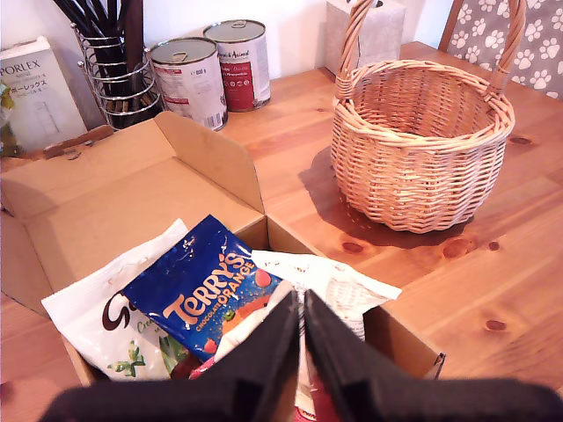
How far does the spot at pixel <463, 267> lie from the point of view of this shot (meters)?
Roughly 0.456 meters.
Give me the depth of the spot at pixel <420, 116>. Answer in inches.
Roughly 21.2 inches.
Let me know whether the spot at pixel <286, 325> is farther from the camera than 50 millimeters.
Yes.
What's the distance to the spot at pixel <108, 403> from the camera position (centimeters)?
Roughly 5.5 centimeters.
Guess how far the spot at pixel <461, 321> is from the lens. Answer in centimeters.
Roughly 39.8 centimeters.
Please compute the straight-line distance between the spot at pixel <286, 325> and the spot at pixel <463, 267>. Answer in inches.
Roughly 16.0 inches.
